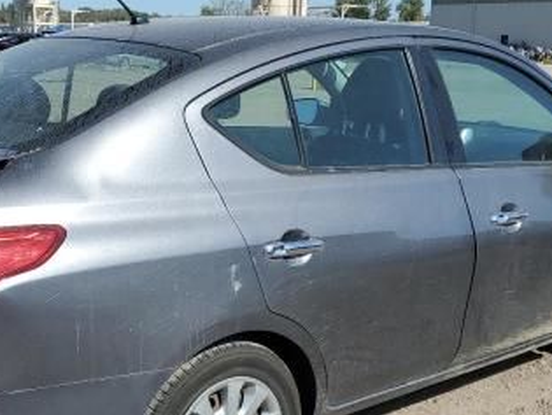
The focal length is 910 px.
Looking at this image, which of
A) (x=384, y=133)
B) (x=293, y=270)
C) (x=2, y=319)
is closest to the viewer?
(x=2, y=319)

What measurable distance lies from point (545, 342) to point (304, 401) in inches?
57.1

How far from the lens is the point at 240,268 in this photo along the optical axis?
269 cm

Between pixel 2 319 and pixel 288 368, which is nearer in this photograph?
pixel 2 319

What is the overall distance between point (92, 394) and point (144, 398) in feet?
0.54

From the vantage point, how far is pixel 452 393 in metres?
4.21

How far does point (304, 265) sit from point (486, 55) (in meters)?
1.49

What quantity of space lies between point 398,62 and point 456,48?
1.21 feet

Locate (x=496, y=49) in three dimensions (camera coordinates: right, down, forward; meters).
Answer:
(0.92, -0.66, 3.92)

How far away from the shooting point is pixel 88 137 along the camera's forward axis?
2550 millimetres

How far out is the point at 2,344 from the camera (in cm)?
226

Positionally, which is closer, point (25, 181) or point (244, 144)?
point (25, 181)

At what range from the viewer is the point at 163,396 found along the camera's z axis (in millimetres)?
2566

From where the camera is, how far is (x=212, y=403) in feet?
9.00

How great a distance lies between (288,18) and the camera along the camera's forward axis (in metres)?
3.49

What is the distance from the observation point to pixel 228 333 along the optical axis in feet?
8.77

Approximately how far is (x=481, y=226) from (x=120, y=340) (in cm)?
162

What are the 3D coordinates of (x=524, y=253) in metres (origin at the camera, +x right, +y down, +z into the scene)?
(0.99, 0.18, 3.70)

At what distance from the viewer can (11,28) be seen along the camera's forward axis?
74.7m

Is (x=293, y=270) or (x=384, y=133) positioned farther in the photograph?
(x=384, y=133)

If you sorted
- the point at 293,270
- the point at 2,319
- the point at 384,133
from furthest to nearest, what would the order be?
the point at 384,133
the point at 293,270
the point at 2,319

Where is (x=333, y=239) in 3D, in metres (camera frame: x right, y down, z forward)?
(0.18, 0.10, 2.96)

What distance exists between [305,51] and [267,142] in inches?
15.2
